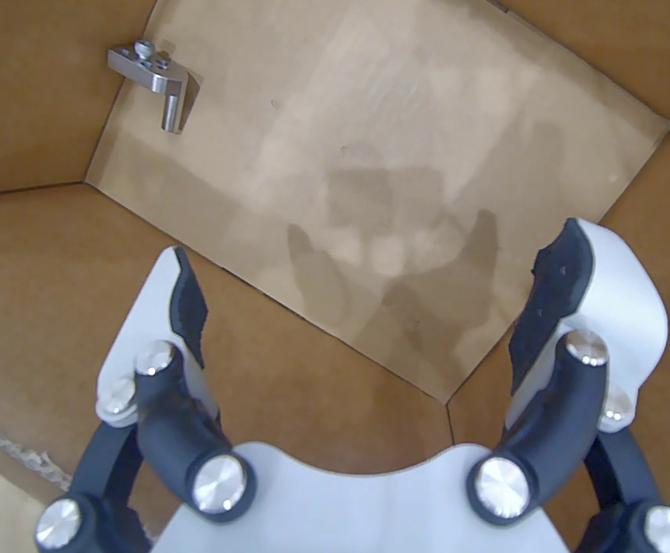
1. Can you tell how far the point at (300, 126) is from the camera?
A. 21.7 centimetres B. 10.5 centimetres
A. 21.7 centimetres
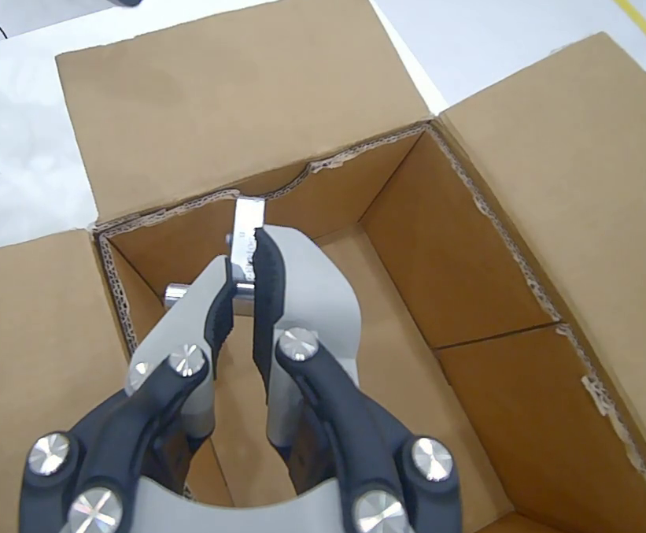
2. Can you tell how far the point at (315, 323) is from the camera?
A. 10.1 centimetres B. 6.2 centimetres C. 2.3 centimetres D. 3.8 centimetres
A. 10.1 centimetres
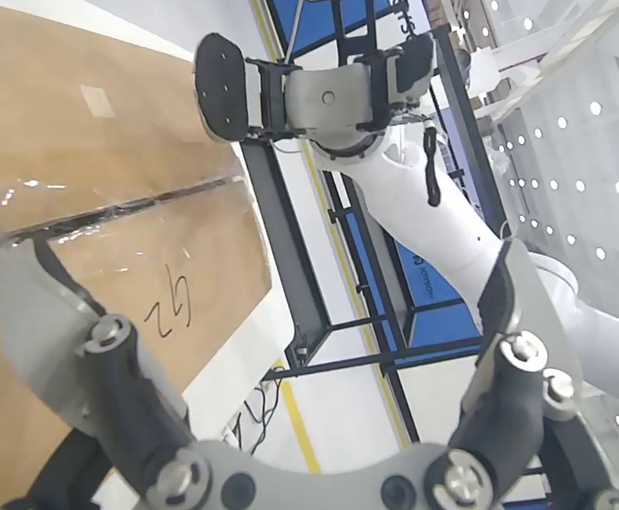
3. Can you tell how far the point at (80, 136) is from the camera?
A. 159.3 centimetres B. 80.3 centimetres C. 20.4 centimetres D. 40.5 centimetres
C. 20.4 centimetres
